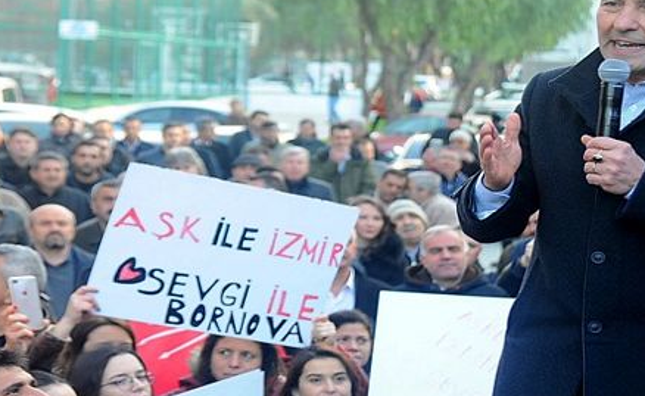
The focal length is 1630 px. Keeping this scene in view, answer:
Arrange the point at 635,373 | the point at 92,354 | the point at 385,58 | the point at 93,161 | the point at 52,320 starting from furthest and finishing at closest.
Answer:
1. the point at 385,58
2. the point at 93,161
3. the point at 52,320
4. the point at 92,354
5. the point at 635,373

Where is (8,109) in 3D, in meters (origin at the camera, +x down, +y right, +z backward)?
(-1.37, -4.85, -24.94)

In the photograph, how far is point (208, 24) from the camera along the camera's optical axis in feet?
153

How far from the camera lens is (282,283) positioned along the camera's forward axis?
23.6 ft

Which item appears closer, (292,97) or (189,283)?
(189,283)

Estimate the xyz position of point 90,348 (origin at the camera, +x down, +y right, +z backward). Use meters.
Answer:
(0.62, -0.96, -6.69)

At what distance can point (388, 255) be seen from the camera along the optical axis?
11132mm

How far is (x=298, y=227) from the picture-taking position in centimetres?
727

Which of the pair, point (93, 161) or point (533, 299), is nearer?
point (533, 299)

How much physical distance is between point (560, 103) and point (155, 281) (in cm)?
338

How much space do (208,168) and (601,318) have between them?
15051 mm

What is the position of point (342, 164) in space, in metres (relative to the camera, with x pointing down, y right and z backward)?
(-0.37, 0.21, -17.78)

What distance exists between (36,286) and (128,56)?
3089 centimetres

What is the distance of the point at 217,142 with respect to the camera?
67.1ft

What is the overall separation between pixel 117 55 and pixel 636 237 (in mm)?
33625

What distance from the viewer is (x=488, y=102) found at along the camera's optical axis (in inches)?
1554

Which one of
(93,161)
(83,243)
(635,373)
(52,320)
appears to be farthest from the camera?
(93,161)

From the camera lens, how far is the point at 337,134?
17.7 m

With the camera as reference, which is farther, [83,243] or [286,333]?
[83,243]

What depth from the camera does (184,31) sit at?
43.6 metres

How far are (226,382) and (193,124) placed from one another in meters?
21.3

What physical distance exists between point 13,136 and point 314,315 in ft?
28.8

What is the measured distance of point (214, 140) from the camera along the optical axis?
66.9 feet
